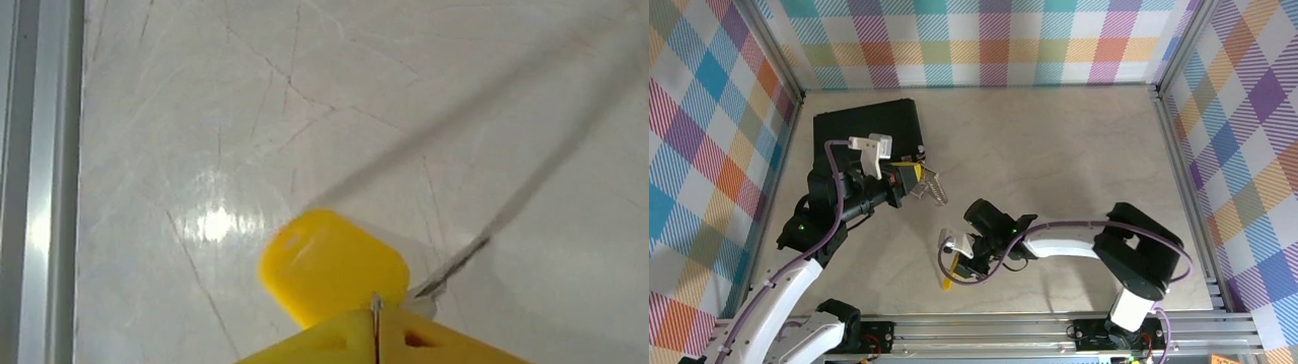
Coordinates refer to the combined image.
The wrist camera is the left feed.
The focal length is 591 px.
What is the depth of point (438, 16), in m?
0.145
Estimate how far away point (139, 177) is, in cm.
15.7
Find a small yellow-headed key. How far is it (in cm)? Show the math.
Position in the image: (328, 265)
Edge pixels: (262, 283), (391, 245)
Size in pixels = √((391 − 262)² + (283 − 245)²) = 134 px
True size ≈ 3.2 cm
Depth = focal length × true size / size in pixels = 591 × 3.2 / 134 = 14.1 cm
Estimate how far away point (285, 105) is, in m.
0.150
